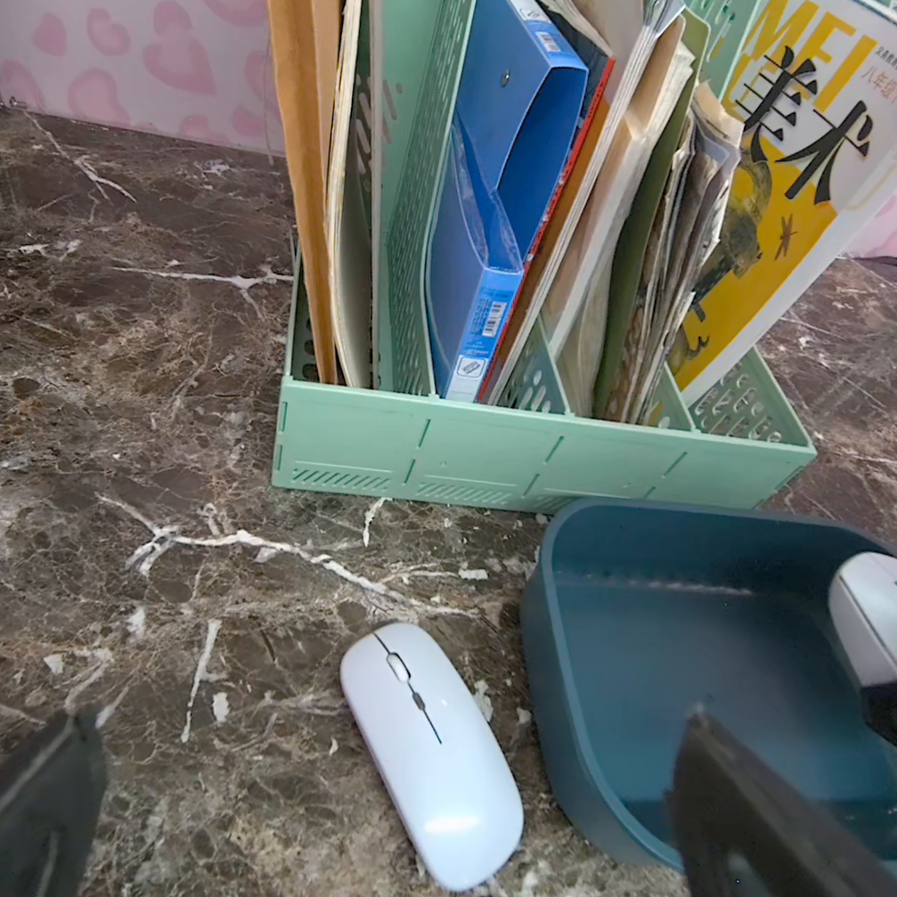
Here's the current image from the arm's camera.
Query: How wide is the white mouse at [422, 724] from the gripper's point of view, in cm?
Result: Roughly 5.5cm.
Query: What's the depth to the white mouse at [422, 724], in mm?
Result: Roughly 284mm.
